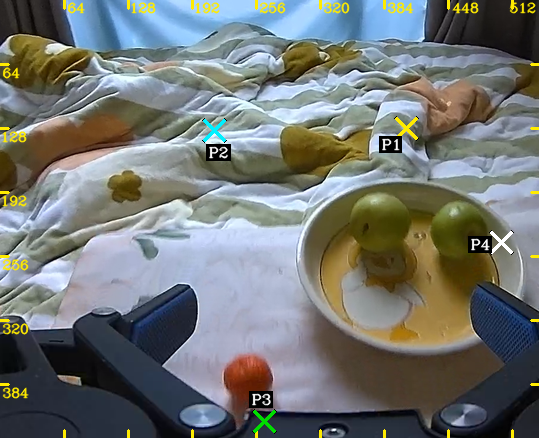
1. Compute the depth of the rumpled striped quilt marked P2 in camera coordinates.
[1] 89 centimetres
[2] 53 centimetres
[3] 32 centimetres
1
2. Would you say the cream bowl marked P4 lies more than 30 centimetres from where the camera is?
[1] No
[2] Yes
2
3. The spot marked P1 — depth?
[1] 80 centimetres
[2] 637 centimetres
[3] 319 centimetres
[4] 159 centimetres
1
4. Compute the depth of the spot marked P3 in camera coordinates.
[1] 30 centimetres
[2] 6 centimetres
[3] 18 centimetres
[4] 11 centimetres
2
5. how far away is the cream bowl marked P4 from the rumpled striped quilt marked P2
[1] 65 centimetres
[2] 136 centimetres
1
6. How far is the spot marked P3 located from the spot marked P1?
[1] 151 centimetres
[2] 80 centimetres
2
